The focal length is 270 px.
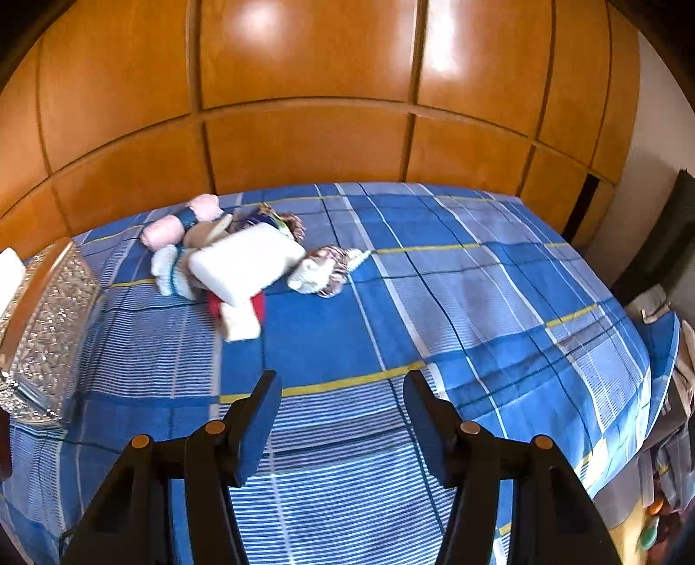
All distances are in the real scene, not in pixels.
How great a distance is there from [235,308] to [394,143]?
0.448m

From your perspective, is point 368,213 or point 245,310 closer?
point 245,310

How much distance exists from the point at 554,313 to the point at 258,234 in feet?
1.191

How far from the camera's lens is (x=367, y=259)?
0.309m

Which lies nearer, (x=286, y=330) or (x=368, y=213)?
(x=286, y=330)

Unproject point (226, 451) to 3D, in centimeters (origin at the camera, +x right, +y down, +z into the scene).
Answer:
(-3.4, 4.3, 6.5)

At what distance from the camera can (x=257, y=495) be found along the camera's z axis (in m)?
0.132

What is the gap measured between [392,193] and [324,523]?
0.476 meters

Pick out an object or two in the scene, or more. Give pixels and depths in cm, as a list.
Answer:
- white block (248,265): 20.5 cm
- wooden wardrobe (304,108): 37.0 cm
- blue plaid bedsheet (478,304): 26.9 cm

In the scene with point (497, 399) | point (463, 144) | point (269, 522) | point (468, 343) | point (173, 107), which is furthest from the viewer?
point (463, 144)

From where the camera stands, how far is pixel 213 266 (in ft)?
0.619

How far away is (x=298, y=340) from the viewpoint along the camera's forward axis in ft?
0.743

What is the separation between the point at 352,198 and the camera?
0.418 meters

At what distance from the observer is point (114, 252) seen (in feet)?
0.969

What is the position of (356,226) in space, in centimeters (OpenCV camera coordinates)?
(1.9, -10.6, 35.8)

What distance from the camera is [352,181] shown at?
19.56 inches

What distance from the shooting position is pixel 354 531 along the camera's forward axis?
121 mm

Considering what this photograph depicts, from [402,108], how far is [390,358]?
18.23 inches
